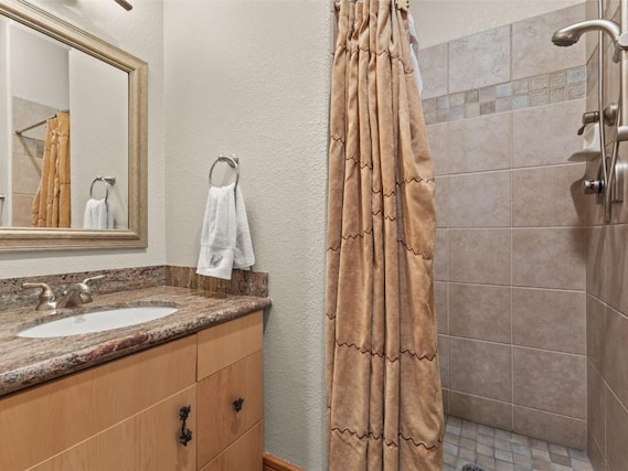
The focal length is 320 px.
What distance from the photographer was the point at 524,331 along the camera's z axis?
1.60m

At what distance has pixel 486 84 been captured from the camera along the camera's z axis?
1710 millimetres

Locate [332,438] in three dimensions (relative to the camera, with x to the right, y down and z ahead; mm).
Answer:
(67, 721, 1130)

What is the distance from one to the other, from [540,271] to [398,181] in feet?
3.33

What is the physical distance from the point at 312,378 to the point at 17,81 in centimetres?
145

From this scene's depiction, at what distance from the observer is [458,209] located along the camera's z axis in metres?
1.77

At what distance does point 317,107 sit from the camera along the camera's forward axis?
1183 millimetres

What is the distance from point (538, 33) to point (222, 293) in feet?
6.51

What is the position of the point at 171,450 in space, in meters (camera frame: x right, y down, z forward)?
(-0.39, 0.59, 0.88)

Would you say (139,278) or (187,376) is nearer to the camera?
(187,376)

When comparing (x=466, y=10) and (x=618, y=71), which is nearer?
(x=618, y=71)

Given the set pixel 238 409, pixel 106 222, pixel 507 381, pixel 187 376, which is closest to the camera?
pixel 187 376

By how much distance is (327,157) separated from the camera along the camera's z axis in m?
1.17

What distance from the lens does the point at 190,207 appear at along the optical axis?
1473mm

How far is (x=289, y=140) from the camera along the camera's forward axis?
1.23m

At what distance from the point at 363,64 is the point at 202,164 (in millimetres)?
799

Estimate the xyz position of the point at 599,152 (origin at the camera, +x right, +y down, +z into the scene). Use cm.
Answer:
(110, -32, 120)

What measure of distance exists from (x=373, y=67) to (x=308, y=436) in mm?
1372

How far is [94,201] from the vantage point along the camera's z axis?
51.2 inches

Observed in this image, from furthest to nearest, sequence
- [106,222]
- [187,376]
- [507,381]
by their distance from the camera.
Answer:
[507,381], [106,222], [187,376]

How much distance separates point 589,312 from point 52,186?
7.48 feet

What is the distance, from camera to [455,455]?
4.83 ft

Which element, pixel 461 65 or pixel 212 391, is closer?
pixel 212 391
